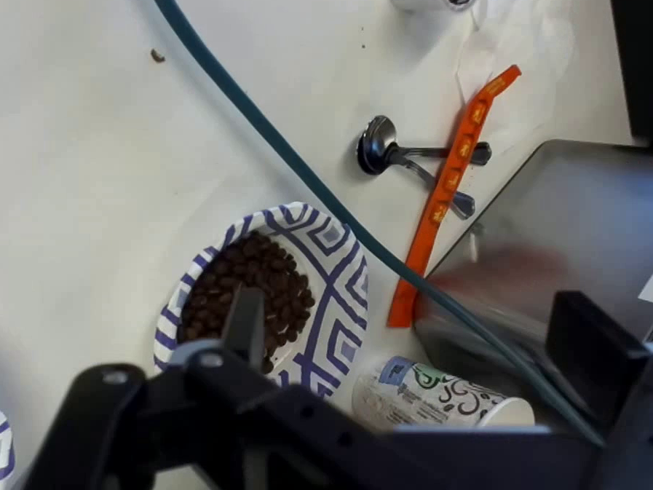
Depth estimate for the spot at pixel 101,421, please. In cm, please. A rough figure will do. Write numbers in words. -> Nine centimetres
depth check: the spot at pixel 177,79 beyond the spot at pixel 612,111? Write 1 for yes and 0 for no. -> 0
Compute the depth of the spot at pixel 518,143 in camera coordinates. In cm, please. A rough figure will do. Write numbers in words. -> Forty-eight centimetres
Along the viewing direction, how far away is the spot at pixel 2,21? In cm, please. A rough figure will do. Write numbers in words. -> Twenty-two centimetres
how far away is the spot at pixel 181,78 from the camera in this shot
In cm, please. A rough figure will do. Write numbers in words. -> Twenty-eight centimetres
